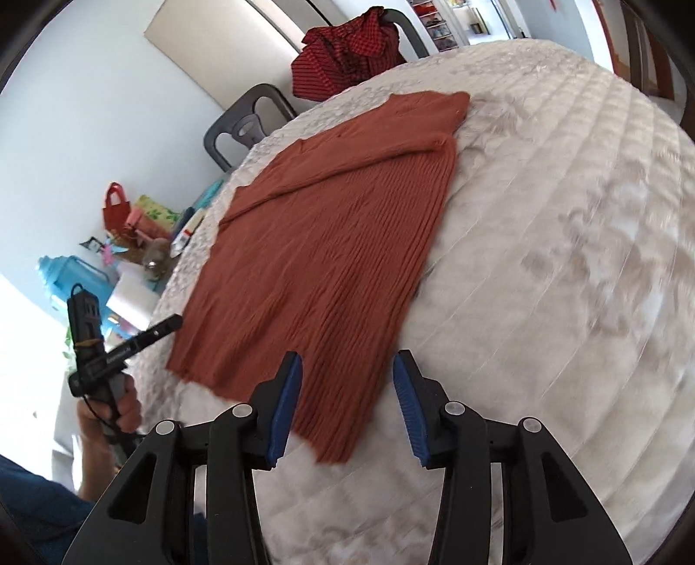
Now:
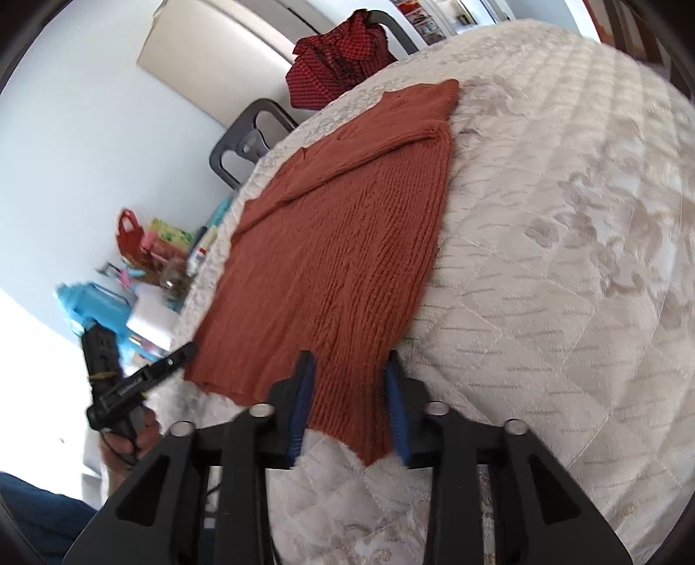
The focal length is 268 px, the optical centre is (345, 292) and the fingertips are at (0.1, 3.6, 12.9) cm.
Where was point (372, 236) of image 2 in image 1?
[361, 244]
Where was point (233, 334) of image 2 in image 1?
[214, 324]
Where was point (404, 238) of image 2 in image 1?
[394, 251]
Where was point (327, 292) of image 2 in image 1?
[309, 295]
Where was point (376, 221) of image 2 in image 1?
[369, 229]
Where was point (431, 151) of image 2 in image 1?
[434, 165]
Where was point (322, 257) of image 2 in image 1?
[309, 258]
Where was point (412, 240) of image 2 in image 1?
[402, 254]
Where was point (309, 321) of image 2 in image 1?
[288, 322]
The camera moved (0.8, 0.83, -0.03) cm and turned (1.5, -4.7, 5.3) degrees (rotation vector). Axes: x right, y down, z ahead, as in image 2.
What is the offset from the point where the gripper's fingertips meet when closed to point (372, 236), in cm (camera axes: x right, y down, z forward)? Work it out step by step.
In image 1: (361, 244)
Lens distortion: small
Corrected for the turn = (361, 244) rotated by (-1.5, 4.7, -5.3) degrees = (379, 249)
Shift in y = 249 - 236 = 13 px
Pixels from centre = 249 - 292 = -43 px
Depth = (focal length * move down - pixels from centre * move ahead) / shift = (268 * 0.83 - (-43) * (-0.03)) / 13 = (222.44 - 1.29) / 13 = 221.15 / 13 = 17.0 cm
Right of the camera = (x - centre x) * depth / focal length = (372 - 345) * 17.0 / 268 = 1.7 cm
Down from the camera = (y - centre y) * depth / focal length = (236 - 292) * 17.0 / 268 = -3.6 cm
Offset = (right, down, depth) - fingertips = (1.7, -3.6, 17.0) - (0.1, 3.6, 12.9) = (1.6, -7.2, 4.1) cm
Between the fingers? no
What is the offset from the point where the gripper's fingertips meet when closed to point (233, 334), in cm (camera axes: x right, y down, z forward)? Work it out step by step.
In image 1: (214, 324)
Lens distortion: too large to triangulate
Depth by eye ~ 24.4 cm
Right of the camera ~ -11.1 cm
Down from the camera ~ 4.2 cm
Offset = (right, down, depth) - fingertips = (-11.1, 4.2, 24.4) - (0.1, 3.6, 12.9) = (-11.2, 0.6, 11.5) cm
Between the fingers? no
